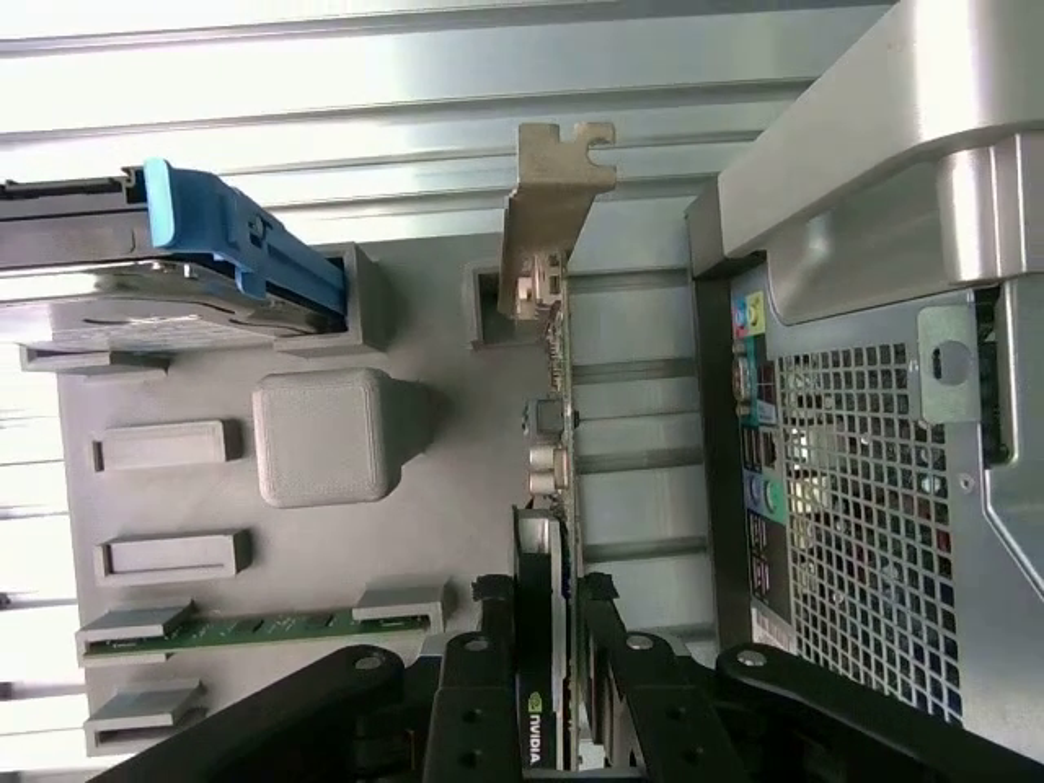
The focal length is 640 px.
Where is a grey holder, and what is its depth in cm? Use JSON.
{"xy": [338, 433], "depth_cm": 13.6}
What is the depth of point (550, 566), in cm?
14.5
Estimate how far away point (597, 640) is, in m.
0.115
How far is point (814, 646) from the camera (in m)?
0.216
